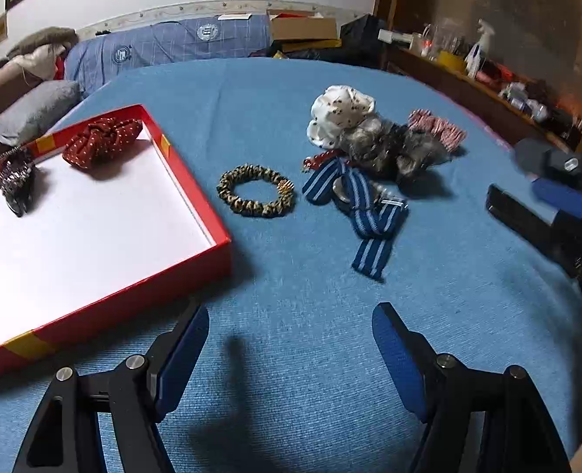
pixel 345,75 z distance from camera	55 cm.
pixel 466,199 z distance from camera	26 cm.
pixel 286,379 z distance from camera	12 cm.
